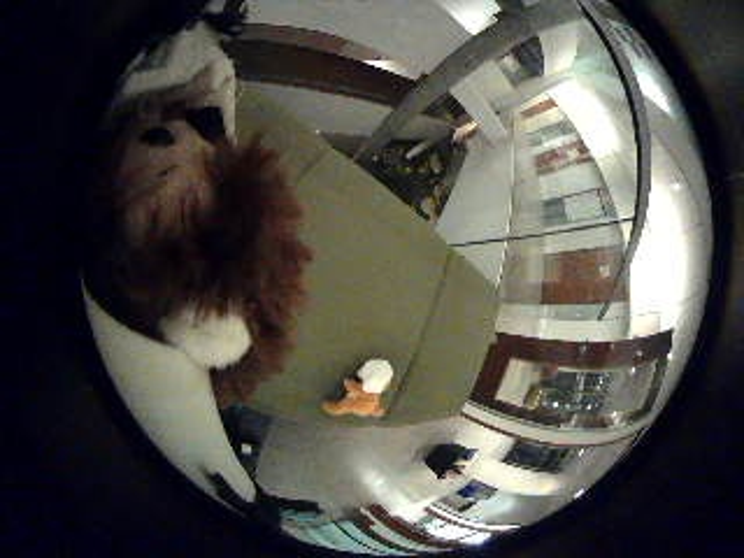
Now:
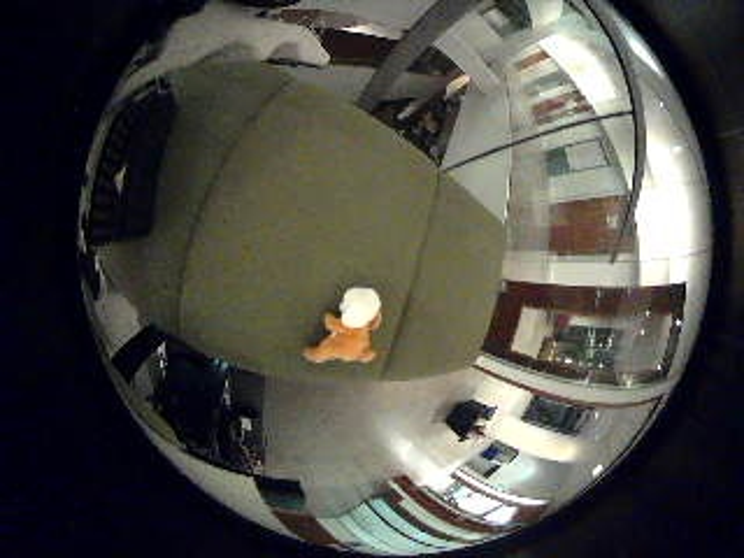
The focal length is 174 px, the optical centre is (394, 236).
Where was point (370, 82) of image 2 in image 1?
[384, 122]
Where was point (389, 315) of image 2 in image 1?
[396, 378]
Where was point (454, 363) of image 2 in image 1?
[442, 413]
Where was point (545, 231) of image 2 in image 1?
[537, 283]
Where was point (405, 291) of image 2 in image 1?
[410, 358]
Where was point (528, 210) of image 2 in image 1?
[523, 263]
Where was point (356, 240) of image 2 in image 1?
[375, 317]
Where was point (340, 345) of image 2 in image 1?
[358, 404]
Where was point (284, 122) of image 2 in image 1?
[320, 201]
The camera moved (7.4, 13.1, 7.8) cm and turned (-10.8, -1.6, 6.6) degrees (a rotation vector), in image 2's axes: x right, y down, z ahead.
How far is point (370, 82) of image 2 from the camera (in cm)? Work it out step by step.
Same point in image 1: (384, 122)
Lens distortion: too large to triangulate
Depth ~ 362.6 cm
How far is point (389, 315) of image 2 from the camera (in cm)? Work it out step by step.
Same point in image 1: (396, 378)
Lens distortion: too large to triangulate
Depth ~ 45.6 cm
